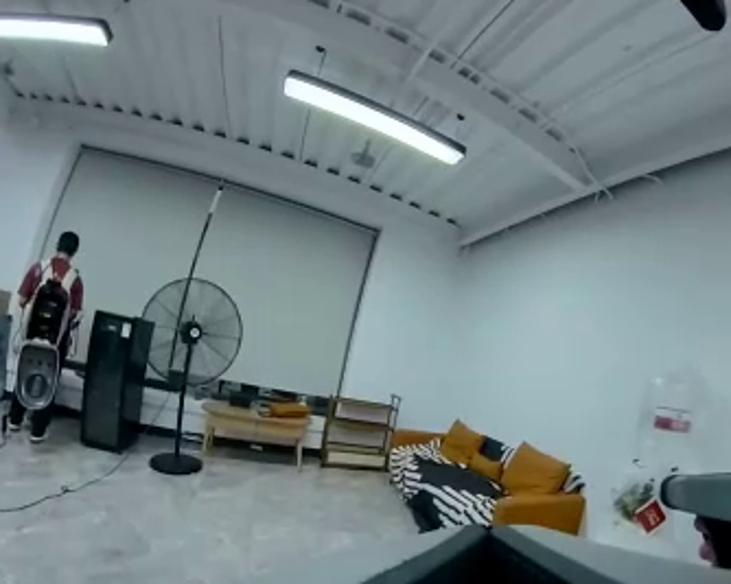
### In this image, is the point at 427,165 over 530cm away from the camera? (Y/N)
N

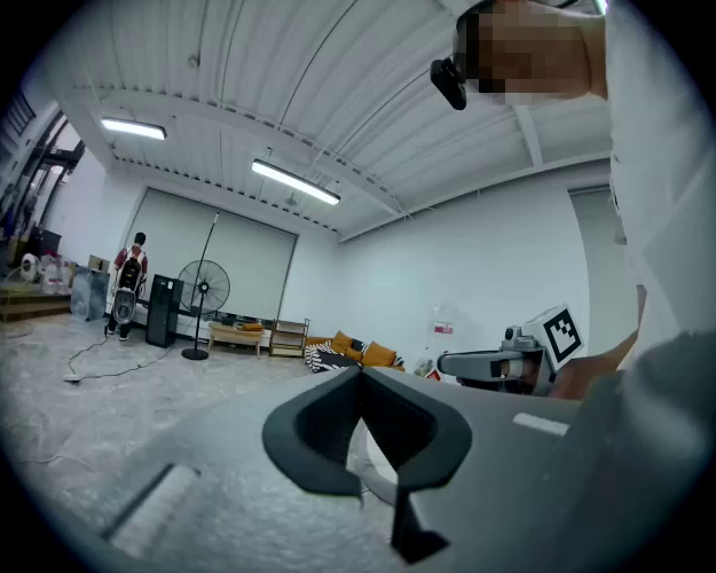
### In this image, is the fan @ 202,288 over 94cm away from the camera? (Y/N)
Y

